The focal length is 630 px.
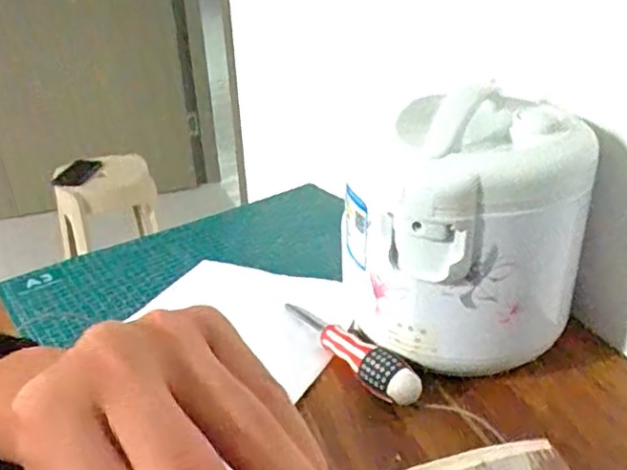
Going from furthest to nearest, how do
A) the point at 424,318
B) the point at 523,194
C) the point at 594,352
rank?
the point at 594,352 → the point at 424,318 → the point at 523,194

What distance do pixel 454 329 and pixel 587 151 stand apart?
169 mm

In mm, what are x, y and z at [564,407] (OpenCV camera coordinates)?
(209, 144, 528)

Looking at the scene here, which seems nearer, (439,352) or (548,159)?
(548,159)

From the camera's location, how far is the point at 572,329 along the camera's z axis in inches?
22.40

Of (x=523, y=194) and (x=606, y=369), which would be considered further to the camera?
(x=606, y=369)

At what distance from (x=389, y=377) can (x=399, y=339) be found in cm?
3.5

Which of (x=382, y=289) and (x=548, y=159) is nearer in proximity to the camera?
(x=548, y=159)

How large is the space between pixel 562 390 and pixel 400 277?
0.574 feet

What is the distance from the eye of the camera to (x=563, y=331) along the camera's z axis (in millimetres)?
565

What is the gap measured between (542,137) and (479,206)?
7.8 cm

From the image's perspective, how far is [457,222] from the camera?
17.93 inches

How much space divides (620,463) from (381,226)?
10.52 inches

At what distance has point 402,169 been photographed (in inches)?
18.14

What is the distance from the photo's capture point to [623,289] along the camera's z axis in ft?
1.81

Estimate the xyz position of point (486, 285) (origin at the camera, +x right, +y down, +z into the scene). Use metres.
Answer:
(0.132, 0.038, 0.482)

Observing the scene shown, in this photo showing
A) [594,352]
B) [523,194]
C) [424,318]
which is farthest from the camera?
[594,352]

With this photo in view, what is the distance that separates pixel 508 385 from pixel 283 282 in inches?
10.36

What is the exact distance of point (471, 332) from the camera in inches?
19.83

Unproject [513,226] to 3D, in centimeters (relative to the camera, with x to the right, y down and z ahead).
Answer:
(14.7, -0.6, 46.4)

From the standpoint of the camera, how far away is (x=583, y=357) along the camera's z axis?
55.4cm

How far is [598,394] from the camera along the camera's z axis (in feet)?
1.75

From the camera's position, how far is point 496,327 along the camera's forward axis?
1.642 ft
